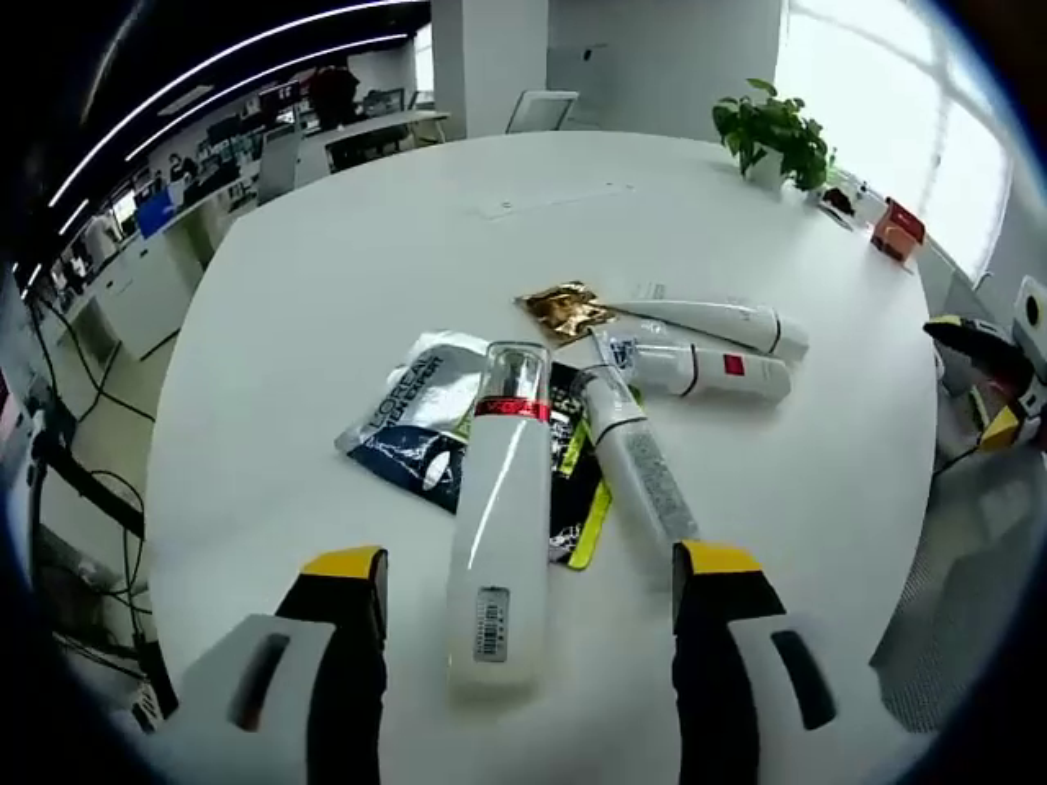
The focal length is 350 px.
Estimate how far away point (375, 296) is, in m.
0.29
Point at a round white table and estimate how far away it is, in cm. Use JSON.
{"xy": [328, 262], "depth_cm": 34.0}
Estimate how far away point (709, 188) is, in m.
0.55
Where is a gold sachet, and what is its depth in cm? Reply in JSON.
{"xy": [565, 308], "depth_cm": 27.3}
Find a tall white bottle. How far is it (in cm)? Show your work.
Location: (501, 507)
Edge pixels: (457, 517), (549, 520)
Apparent size = √((549 − 457)² + (520 − 517)²) = 92 px
Real size ≈ 3.8 cm
Depth = focal length × real size ÷ apparent size = 350 × 3.8 ÷ 92 = 14.5 cm
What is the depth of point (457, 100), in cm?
192.8
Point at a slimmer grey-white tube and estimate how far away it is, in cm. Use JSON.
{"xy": [635, 455], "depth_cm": 16.1}
